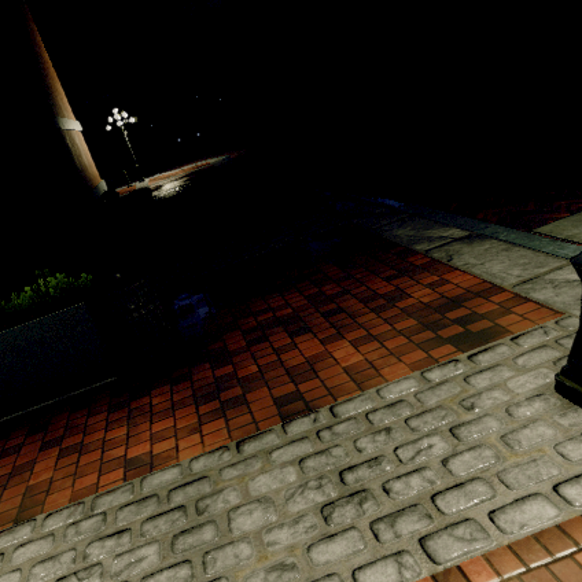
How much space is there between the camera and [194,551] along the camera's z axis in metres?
2.22

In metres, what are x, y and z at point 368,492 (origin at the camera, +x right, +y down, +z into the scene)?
(0.40, 1.08, 2.36)

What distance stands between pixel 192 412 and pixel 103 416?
90 cm

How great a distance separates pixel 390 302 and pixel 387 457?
1.95 meters

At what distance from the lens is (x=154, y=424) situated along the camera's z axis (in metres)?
3.34

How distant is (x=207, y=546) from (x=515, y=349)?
2.37 metres

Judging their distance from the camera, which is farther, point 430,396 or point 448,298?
point 448,298

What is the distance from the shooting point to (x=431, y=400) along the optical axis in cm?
291

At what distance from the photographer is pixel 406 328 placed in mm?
3785

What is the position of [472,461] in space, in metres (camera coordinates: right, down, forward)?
(0.94, 0.91, 2.41)

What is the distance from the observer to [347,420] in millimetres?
2892

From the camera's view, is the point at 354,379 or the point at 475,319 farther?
the point at 475,319

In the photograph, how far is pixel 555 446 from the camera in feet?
7.88

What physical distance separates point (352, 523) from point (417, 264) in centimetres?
319

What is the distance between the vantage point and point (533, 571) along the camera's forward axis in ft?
6.21

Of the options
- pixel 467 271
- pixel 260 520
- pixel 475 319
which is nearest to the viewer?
pixel 260 520

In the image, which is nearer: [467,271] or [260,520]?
[260,520]

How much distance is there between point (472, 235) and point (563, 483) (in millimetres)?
3374

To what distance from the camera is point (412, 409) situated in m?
2.86

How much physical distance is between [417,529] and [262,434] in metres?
1.15

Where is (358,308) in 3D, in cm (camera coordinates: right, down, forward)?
(62, 18, 430)

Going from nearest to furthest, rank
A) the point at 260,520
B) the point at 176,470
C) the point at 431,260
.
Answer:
1. the point at 260,520
2. the point at 176,470
3. the point at 431,260

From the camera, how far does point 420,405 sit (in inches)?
113
